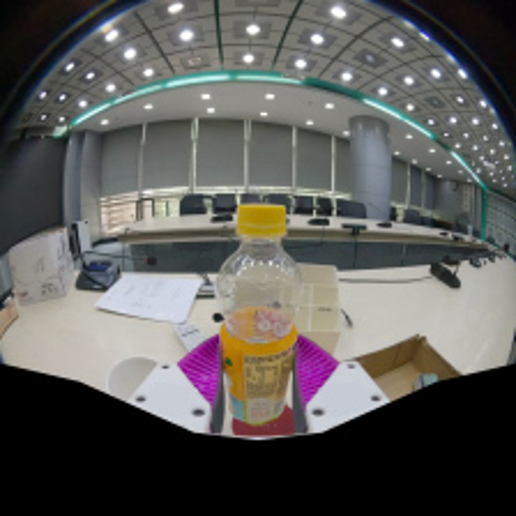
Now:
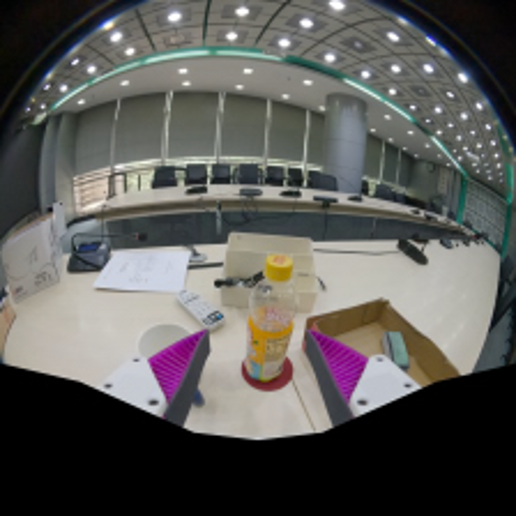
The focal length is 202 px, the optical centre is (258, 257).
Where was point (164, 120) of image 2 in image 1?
[192, 148]
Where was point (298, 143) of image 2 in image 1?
[326, 172]
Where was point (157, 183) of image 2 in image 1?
[185, 210]
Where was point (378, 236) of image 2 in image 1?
[409, 262]
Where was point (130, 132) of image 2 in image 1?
[157, 158]
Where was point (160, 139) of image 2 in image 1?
[188, 167]
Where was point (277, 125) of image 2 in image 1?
[304, 153]
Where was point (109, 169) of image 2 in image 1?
[137, 194]
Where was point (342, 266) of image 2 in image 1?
[372, 297]
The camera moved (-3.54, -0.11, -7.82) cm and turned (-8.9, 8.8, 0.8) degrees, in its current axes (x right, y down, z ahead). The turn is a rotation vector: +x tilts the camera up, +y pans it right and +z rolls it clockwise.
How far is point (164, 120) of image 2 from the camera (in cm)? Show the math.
In image 1: (192, 148)
Lens distortion: too large to triangulate
Depth by eye: about 362.6 cm
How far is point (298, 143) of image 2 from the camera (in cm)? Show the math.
In image 1: (326, 172)
Lens distortion: too large to triangulate
Depth by eye: about 533.1 cm
